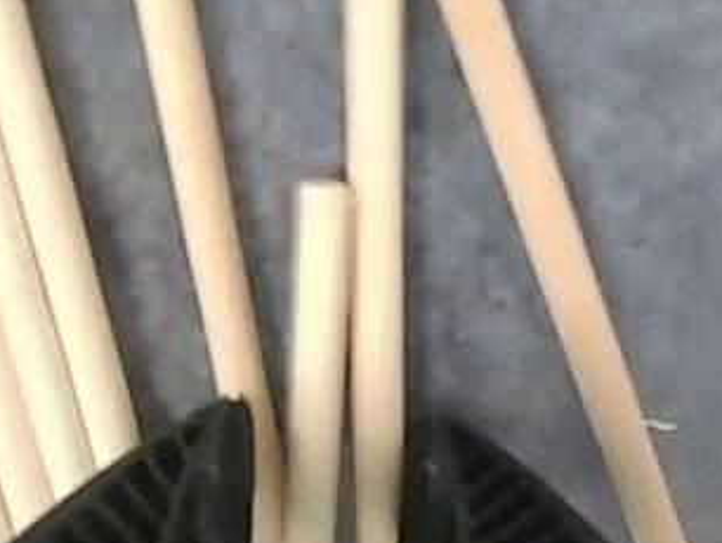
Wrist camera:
lens-to-spot at pixel (619, 180) distance: 4 inches
the spot at pixel (168, 489) depth estimate: 4 inches
distance camera to the spot at pixel (296, 95): 5 inches
the spot at pixel (15, 88) to the spot at pixel (168, 489) straight line: 2 inches
the spot at pixel (718, 46) depth value: 4 inches
